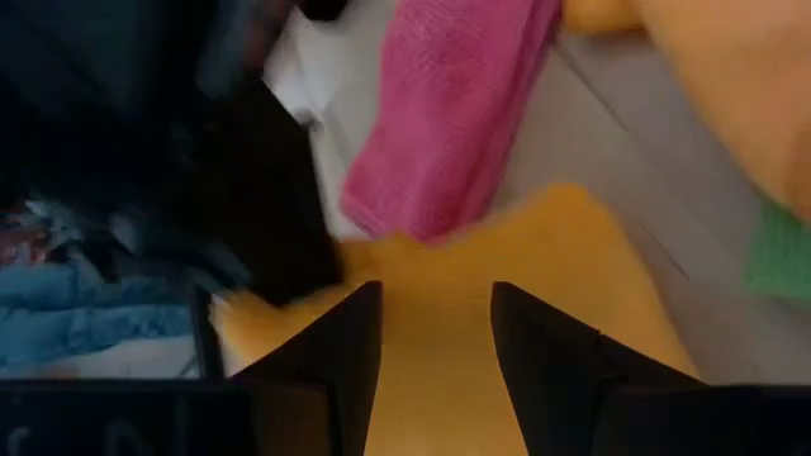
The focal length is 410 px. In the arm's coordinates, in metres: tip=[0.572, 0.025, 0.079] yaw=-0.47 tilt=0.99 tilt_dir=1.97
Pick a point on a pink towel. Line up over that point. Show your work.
Pink towel: at (451, 108)
Going straight down, the gripper lands at: (578, 308)
Offset right in the image ≈ -0.034 m
Offset up in the image ≈ 0.086 m
Image right, in the arm's axes = (cos(yaw), sin(yaw)) = (cos(-0.47), sin(-0.47)) = (0.892, -0.453)
Image up, in the arm's axes = (-sin(yaw), cos(yaw)) = (0.453, 0.892)
Move = offset right × image right + offset up × image up = -0.034 × (0.892, -0.453) + 0.086 × (0.453, 0.892) = (0.009, 0.092) m
New position = tip + move = (0.572, 0.025) + (0.009, 0.092) = (0.581, 0.117) m
Length of the move = √(0.009² + 0.092²) = 0.092 m
Lined up before moving (within 0.02 m)? 0.092 ≥ 0.02, so no
